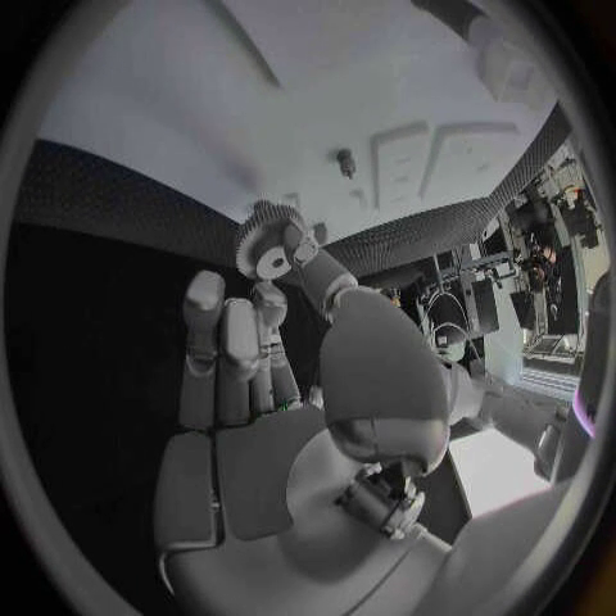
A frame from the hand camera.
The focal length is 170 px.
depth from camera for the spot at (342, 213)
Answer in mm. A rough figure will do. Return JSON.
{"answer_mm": 222}

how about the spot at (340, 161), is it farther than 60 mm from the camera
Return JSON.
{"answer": true}

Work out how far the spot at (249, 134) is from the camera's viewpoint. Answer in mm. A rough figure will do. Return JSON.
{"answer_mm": 96}

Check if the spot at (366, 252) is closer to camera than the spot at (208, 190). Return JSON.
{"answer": false}

